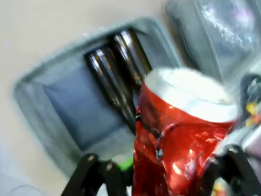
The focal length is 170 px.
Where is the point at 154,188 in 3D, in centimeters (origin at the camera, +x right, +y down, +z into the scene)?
(1.4, 5.4, 9.1)

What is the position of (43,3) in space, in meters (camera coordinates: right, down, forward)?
(-0.184, -0.201, 0.288)

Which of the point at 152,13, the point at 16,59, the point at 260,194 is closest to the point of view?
the point at 260,194

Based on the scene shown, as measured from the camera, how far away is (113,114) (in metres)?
0.35

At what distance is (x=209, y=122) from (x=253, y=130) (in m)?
0.78

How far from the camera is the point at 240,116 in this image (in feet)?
2.02

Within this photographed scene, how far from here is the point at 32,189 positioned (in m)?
0.32

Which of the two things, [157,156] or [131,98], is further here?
[131,98]

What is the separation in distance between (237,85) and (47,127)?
0.70m

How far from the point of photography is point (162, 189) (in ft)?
0.29

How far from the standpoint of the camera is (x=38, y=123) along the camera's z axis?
0.27m

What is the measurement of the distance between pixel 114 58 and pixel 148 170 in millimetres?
239

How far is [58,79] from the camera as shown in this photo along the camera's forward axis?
1.017 ft

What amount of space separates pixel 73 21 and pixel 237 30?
0.41 m

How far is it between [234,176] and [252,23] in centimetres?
50.2

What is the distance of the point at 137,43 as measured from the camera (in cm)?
30.4

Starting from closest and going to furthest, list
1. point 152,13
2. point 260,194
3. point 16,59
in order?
point 260,194
point 16,59
point 152,13

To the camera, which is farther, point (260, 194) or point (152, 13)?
point (152, 13)

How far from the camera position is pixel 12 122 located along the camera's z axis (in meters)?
0.30

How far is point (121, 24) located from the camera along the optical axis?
0.26m

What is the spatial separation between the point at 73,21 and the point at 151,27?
161mm

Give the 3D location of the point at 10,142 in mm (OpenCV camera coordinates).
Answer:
(-265, 101, 299)
